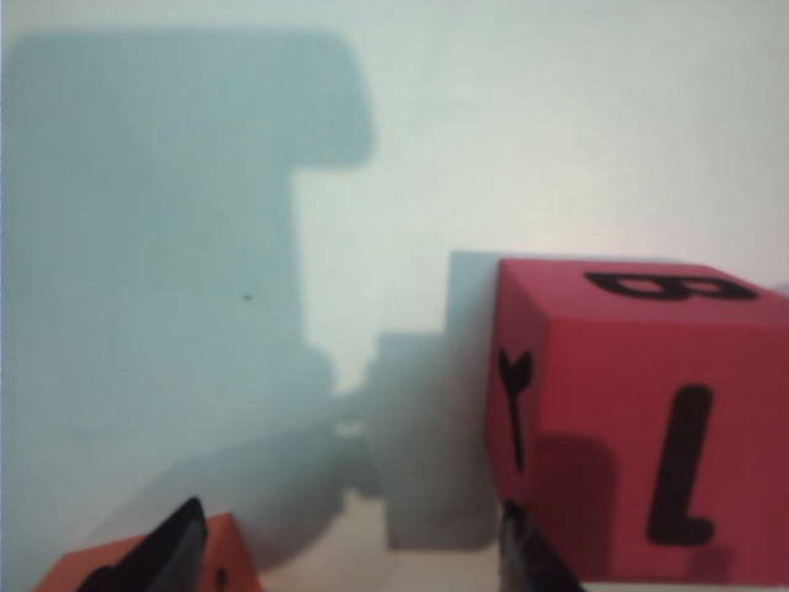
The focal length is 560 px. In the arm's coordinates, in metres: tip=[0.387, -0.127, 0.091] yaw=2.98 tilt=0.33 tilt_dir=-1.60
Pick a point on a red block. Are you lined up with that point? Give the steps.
Red block: pixel (636, 434)
Going straight down, the gripper lands at: (381, 397)
Offset right in the picture: about 0.048 m
Offset up in the picture: about 0.014 m, ignoring height (the point only appears below the landing spot because of the viewpoint)
Picture right, in the arm's axes = (cos(yaw), sin(yaw)) = (cos(2.98), sin(2.98)) = (-0.987, 0.161)
Picture up, in the arm's axes = (-sin(yaw), cos(yaw)) = (-0.161, -0.987)
Move = offset right * picture right + offset up * picture up = 0.048 * (-0.987, 0.161) + 0.014 * (-0.161, -0.987) = (-0.050, -0.006) m
Goal = tip + move = (0.387, -0.127) + (-0.050, -0.006) = (0.337, -0.133) m
Distance to move = sqrt((-0.050)^2 + (-0.006)^2) = 0.050 m
Lined up (within 0.02 m)? 0.050 >= 0.02, so no
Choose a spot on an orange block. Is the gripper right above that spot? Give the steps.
Orange block: pixel (226, 558)
Going straight down, the gripper lands at: (381, 397)
Offset right in the picture: about -0.040 m
Offset up in the picture: about -0.043 m
Picture right, in the arm's axes = (cos(yaw), sin(yaw)) = (cos(2.98), sin(2.98)) = (-0.987, 0.161)
Picture up, in the arm's axes = (-sin(yaw), cos(yaw)) = (-0.161, -0.987)
Move = offset right * picture right + offset up * picture up = -0.040 * (-0.987, 0.161) + (-0.043) * (-0.161, -0.987) = (0.046, 0.036) m
Goal = tip + move = (0.387, -0.127) + (0.046, 0.036) = (0.433, -0.091) m
Distance to move = sqrt(0.046^2 + 0.036^2) = 0.058 m
Lined up (within 0.02 m)? 0.058 >= 0.02, so no
